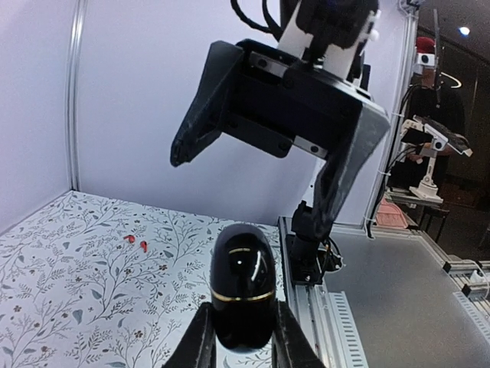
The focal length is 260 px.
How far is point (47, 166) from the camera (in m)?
0.67
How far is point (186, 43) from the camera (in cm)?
65.9
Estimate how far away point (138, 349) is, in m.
0.32
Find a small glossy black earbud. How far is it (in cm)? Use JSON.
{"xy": [242, 264], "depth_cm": 7.8}
